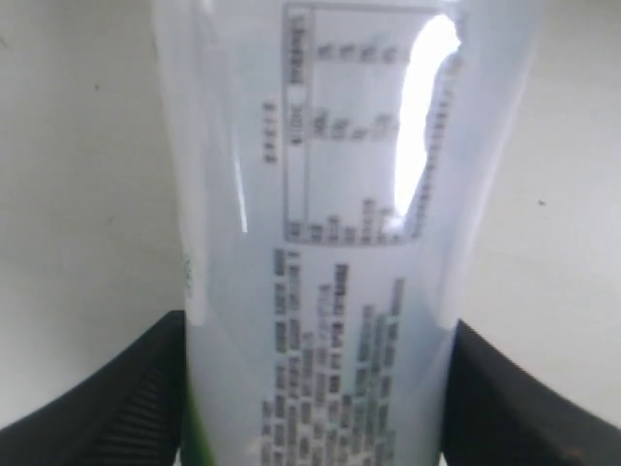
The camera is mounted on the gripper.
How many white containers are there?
Just one
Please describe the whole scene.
A white container with blurry rows of dark text and a printed box fills the middle of the view, with a bright glare on its upper right. Behind it is a plain, pale greyish surface with a few small dark specks. Dark gripper parts show at the bottom on both sides of the container.
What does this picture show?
A close-up of a white, rounded container with blurry dark printing on it, in front of a pale surface with dark gripper parts at the bottom.
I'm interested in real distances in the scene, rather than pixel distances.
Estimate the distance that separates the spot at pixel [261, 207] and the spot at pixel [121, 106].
About 7.4cm
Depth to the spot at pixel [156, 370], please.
About 9.1cm
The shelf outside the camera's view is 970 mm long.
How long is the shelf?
The shelf is 970 mm long.
